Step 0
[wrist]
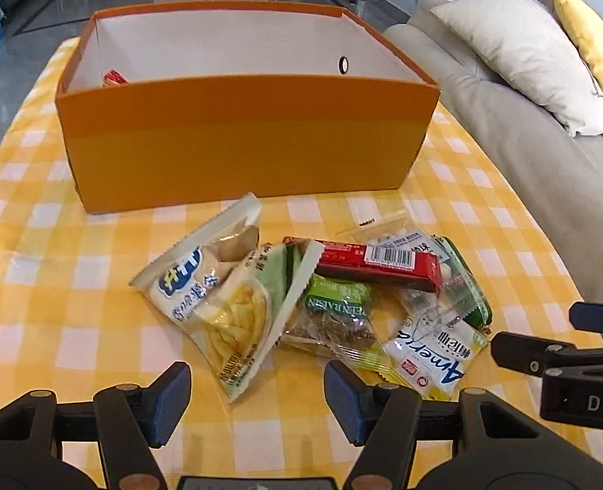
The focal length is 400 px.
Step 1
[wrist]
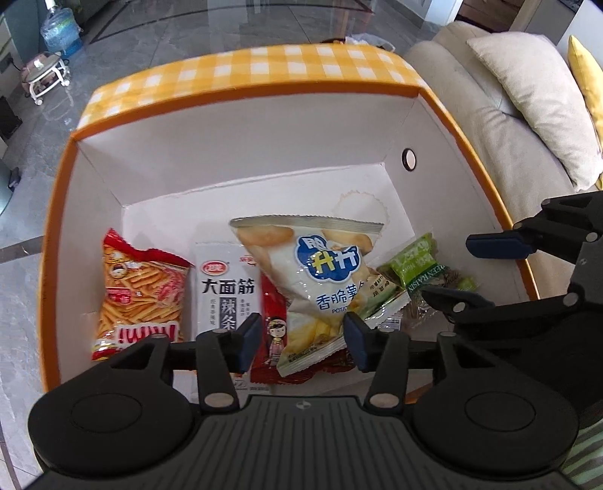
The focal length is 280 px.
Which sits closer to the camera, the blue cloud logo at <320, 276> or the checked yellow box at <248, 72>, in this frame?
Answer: The blue cloud logo.
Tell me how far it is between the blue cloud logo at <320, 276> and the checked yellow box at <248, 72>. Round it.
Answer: 35 centimeters.
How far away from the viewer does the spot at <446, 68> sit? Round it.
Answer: 52 centimeters.
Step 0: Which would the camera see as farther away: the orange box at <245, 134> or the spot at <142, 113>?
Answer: The orange box at <245, 134>.
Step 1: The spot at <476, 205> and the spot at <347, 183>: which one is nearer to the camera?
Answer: The spot at <476, 205>.
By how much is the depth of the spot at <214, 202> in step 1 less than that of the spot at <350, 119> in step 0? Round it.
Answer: 4 centimeters.
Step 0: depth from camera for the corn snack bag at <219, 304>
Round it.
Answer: 20 centimeters.
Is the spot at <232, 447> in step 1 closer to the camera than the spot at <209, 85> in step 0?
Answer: Yes.
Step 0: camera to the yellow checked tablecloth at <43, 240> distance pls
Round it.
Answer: 27 centimeters.
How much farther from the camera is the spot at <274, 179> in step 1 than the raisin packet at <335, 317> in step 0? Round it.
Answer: 4 centimeters.
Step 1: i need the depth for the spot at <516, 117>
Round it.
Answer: 45 centimeters.
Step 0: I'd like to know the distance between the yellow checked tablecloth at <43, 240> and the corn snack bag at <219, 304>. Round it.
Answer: 18 centimeters.
